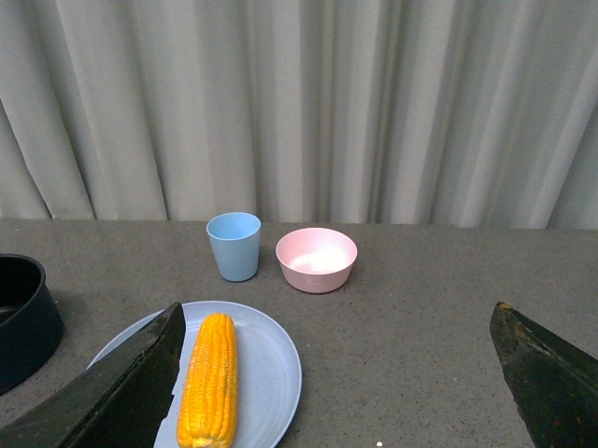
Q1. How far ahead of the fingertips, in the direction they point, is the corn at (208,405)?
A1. I'd say 12.7 centimetres.

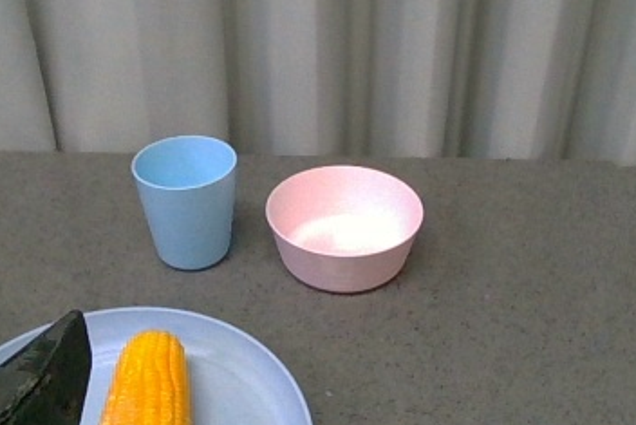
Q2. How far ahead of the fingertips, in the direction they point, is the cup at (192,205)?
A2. I'd say 35.6 centimetres.

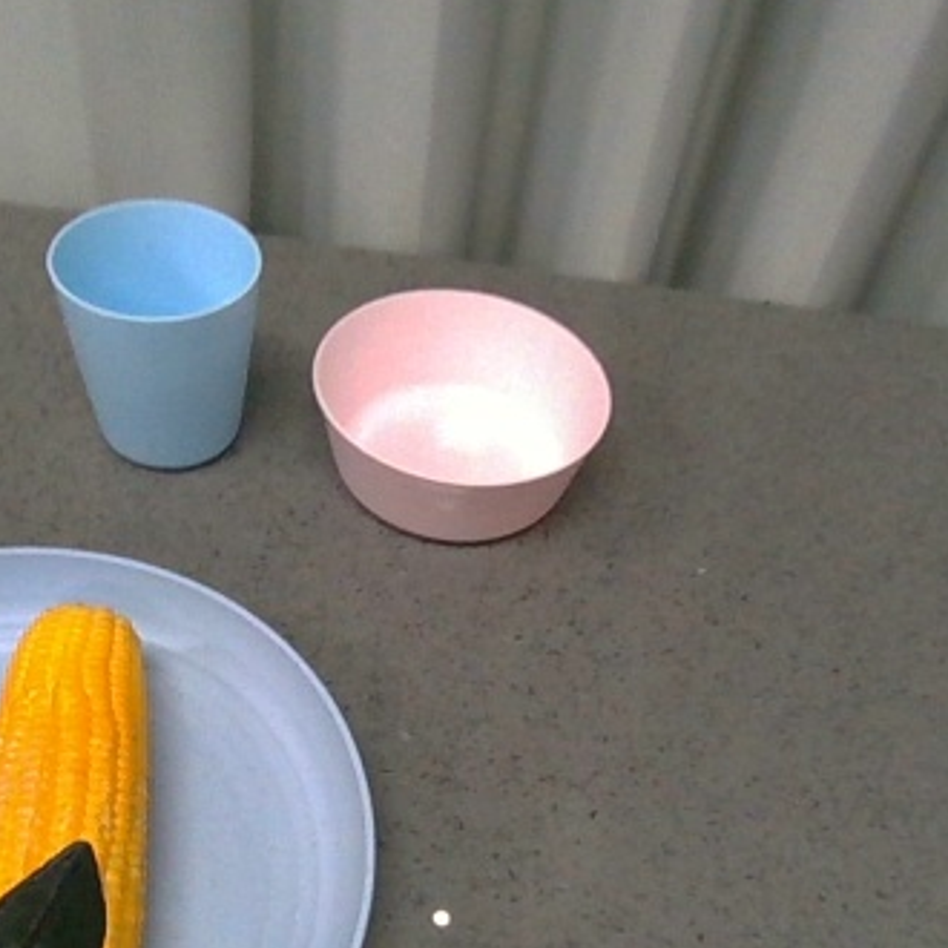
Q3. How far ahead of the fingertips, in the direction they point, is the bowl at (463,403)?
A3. I'd say 41.2 centimetres.

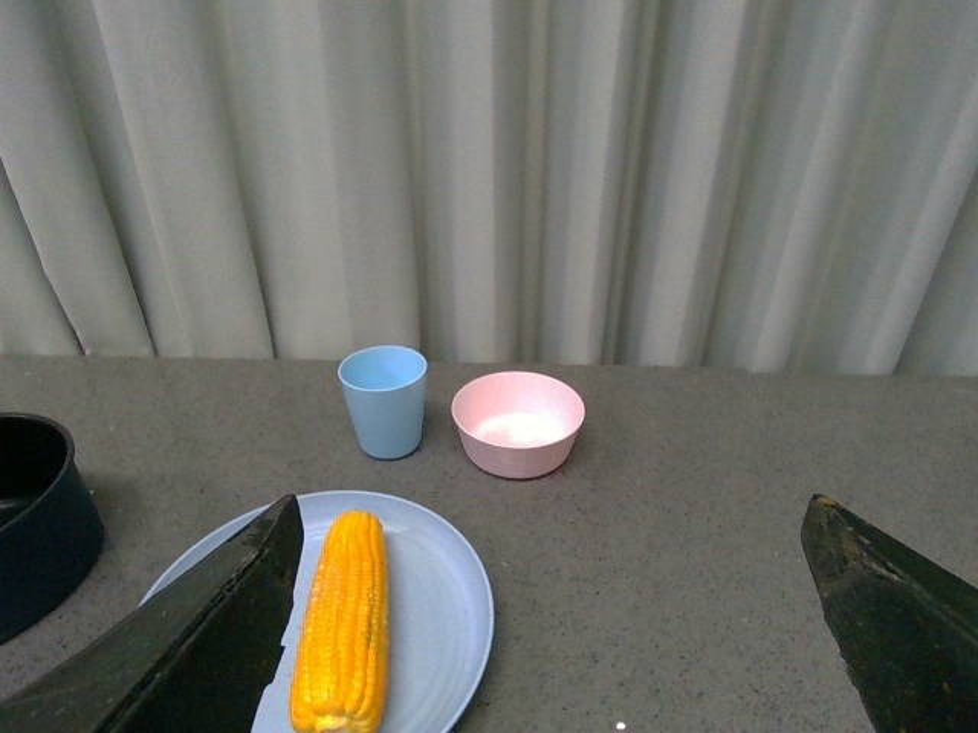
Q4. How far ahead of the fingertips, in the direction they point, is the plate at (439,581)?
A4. I'd say 21.8 centimetres.

